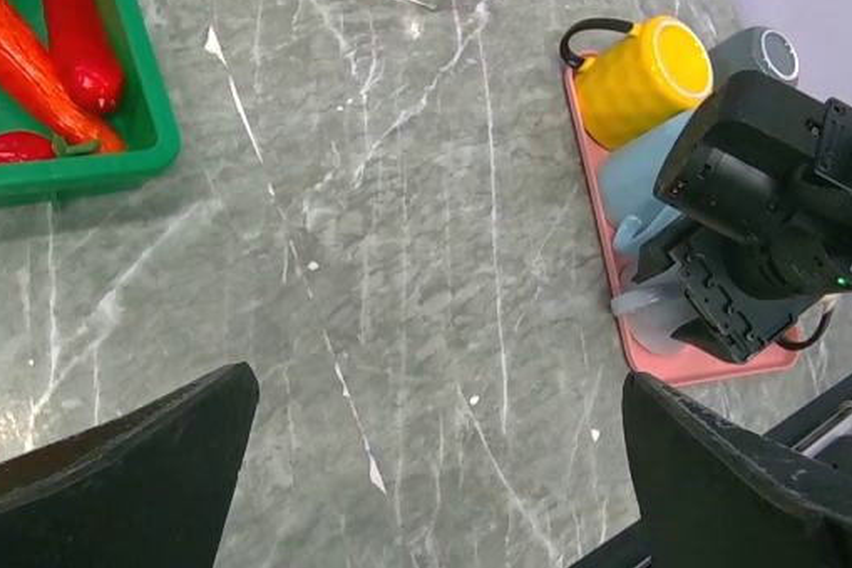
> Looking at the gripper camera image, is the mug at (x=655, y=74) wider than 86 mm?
yes
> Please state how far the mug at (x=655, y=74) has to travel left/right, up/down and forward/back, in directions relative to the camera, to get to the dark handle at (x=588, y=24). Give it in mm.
left by 43 mm / up by 57 mm / forward by 42 mm
